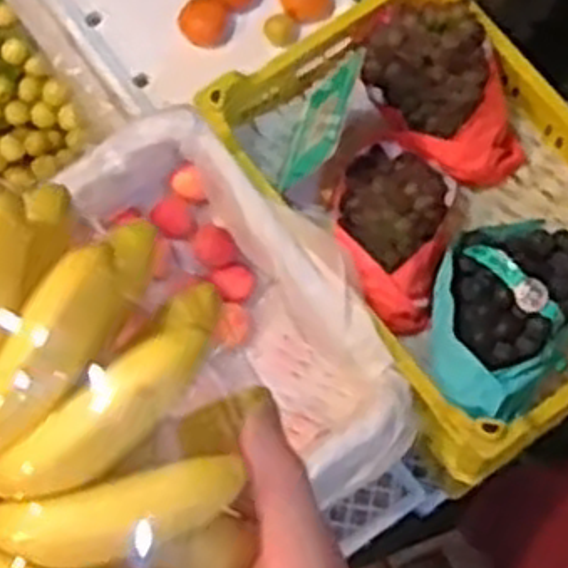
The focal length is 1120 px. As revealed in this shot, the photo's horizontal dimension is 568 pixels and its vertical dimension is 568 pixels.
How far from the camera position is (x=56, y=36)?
4.642 ft

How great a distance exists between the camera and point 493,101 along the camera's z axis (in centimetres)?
110.4

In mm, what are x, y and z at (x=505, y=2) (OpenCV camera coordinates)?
(280, -356, 1415)

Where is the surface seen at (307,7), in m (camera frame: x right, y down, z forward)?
(0.028, -0.326, 1.330)

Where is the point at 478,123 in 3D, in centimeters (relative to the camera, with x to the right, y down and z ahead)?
(19.3, -15.9, 110.8)

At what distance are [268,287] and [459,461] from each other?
0.278 metres

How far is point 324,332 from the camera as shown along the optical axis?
1.068 m

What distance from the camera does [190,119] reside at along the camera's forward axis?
1117 millimetres

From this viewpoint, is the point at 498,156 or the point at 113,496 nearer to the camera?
the point at 113,496

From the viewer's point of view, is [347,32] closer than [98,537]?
No

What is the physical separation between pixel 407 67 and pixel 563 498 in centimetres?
60.7

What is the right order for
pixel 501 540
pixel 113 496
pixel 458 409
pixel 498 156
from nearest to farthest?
1. pixel 113 496
2. pixel 458 409
3. pixel 498 156
4. pixel 501 540

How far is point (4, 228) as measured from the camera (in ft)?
1.300

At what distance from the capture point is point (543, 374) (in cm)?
102.6

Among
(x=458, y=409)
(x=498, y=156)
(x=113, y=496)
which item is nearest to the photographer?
(x=113, y=496)

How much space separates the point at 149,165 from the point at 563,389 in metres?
0.468

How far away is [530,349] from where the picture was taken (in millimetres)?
1014

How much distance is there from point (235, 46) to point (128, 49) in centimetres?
12.8

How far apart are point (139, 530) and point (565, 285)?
0.721 metres

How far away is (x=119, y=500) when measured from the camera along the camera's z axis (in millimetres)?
393

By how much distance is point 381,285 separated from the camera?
3.494 feet

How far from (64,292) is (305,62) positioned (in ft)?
2.757
